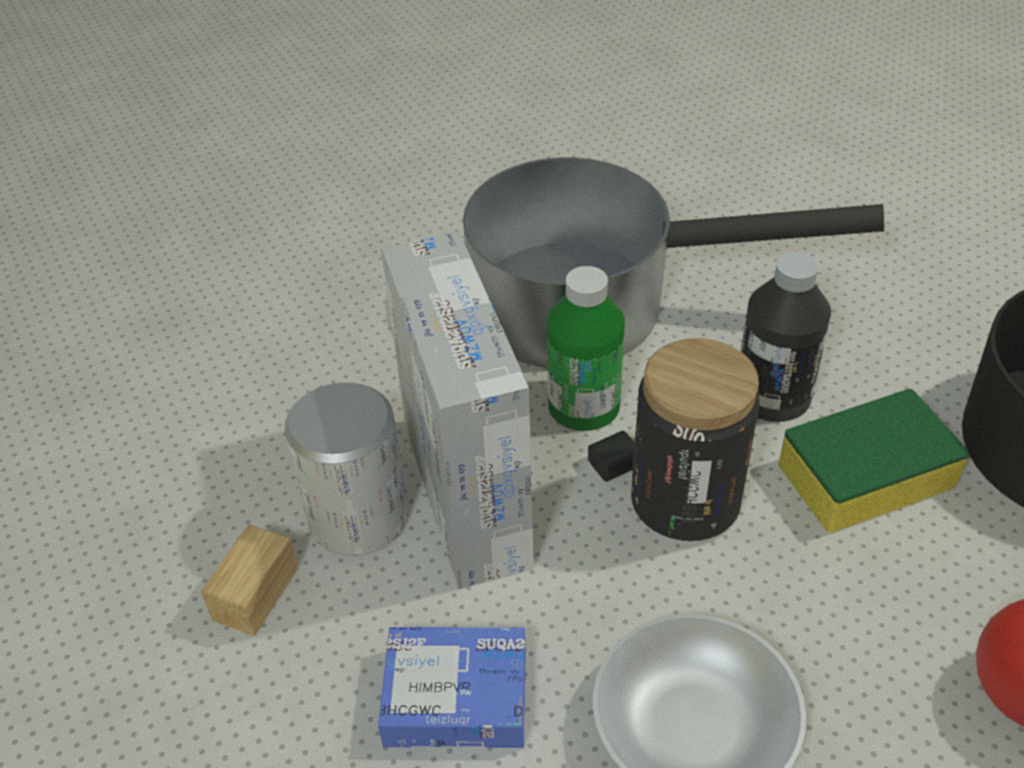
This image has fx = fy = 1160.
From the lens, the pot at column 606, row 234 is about 1054 mm away.
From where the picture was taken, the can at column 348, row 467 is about 764 mm away.
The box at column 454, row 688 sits 728 mm from the camera.
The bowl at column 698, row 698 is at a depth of 745 mm.
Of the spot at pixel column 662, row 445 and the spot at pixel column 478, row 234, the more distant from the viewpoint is the spot at pixel column 478, row 234.
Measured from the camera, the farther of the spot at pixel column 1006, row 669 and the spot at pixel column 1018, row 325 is the spot at pixel column 1018, row 325.
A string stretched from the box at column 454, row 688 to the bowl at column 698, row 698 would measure 157 mm.
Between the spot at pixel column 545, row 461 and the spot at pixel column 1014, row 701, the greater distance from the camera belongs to the spot at pixel column 545, row 461.
